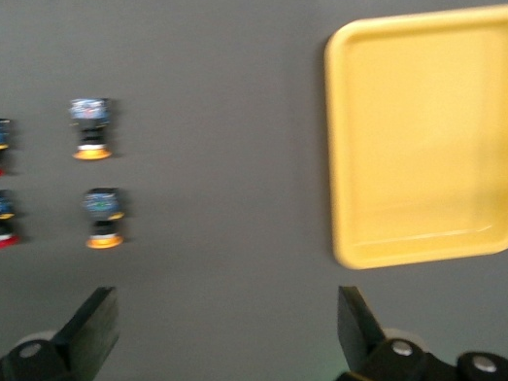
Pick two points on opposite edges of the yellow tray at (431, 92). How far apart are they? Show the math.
Real size ≈ 33.5 cm
Edge pixels: (431, 13), (443, 257)
Apparent size = sqrt((443 - 431)^2 + (257 - 13)^2) = 244 px
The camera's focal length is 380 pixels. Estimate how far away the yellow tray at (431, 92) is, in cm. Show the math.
Depth = focal length * real size / apparent size = 380 * 33.5 / 244 = 52.2 cm
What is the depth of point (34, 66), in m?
0.478
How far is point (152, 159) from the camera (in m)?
0.514
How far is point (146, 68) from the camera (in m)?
0.483
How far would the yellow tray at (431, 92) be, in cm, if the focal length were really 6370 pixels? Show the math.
Depth = focal length * real size / apparent size = 6370 * 33.5 / 244 = 874.6 cm
